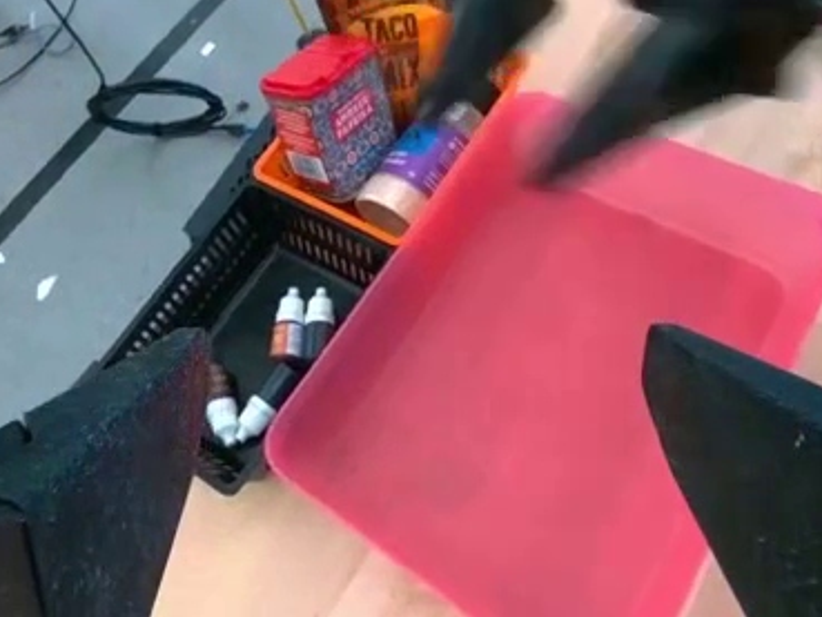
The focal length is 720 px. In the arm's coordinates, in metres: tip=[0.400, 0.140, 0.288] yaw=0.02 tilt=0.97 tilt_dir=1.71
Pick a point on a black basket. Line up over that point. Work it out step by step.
Black basket: pixel (228, 299)
Going straight down, the gripper lands at: (485, 605)
Offset right in the picture ≈ -0.142 m
Offset up in the picture ≈ 0.174 m
Picture right, in the arm's axes = (cos(yaw), sin(yaw)) = (cos(0.02), sin(0.02)) = (1.000, 0.020)
Picture up, in the arm's axes = (-sin(yaw), cos(yaw)) = (-0.020, 1.000)
Move = offset right × picture right + offset up × picture up = -0.142 × (1.000, 0.020) + 0.174 × (-0.020, 1.000) = (-0.145, 0.171) m
New position = tip + move = (0.400, 0.140) + (-0.145, 0.171) = (0.255, 0.311) m
Length of the move = √((-0.145)² + 0.171²) = 0.224 m
Already lined up (within 0.02 m)? 0.224 ≥ 0.02, so no
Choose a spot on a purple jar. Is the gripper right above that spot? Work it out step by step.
Purple jar: pixel (419, 170)
Going straight down, the gripper lands at: (485, 605)
Offset right in the picture ≈ -0.014 m
Offset up in the picture ≈ 0.222 m
Picture right, in the arm's axes = (cos(yaw), sin(yaw)) = (cos(0.02), sin(0.02)) = (1.000, 0.020)
Picture up, in the arm's axes = (-sin(yaw), cos(yaw)) = (-0.020, 1.000)
Move = offset right × picture right + offset up × picture up = -0.014 × (1.000, 0.020) + 0.222 × (-0.020, 1.000) = (-0.018, 0.222) m
New position = tip + move = (0.400, 0.140) + (-0.018, 0.222) = (0.382, 0.362) m
Length of the move = √((-0.018)² + 0.222²) = 0.223 m
Lined up (within 0.02 m)? 0.223 ≥ 0.02, so no
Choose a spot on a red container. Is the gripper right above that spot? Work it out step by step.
Red container: pixel (330, 108)
Going straight down, the gripper lands at: (485, 605)
Offset right in the picture ≈ -0.059 m
Offset up in the picture ≈ 0.244 m
Picture right, in the arm's axes = (cos(yaw), sin(yaw)) = (cos(0.02), sin(0.02)) = (1.000, 0.020)
Picture up, in the arm's axes = (-sin(yaw), cos(yaw)) = (-0.020, 1.000)
Move = offset right × picture right + offset up × picture up = -0.059 × (1.000, 0.020) + 0.244 × (-0.020, 1.000) = (-0.064, 0.243) m
New position = tip + move = (0.400, 0.140) + (-0.064, 0.243) = (0.336, 0.383) m
Length of the move = √((-0.064)² + 0.243²) = 0.251 m
Lined up (within 0.02 m)? 0.251 ≥ 0.02, so no
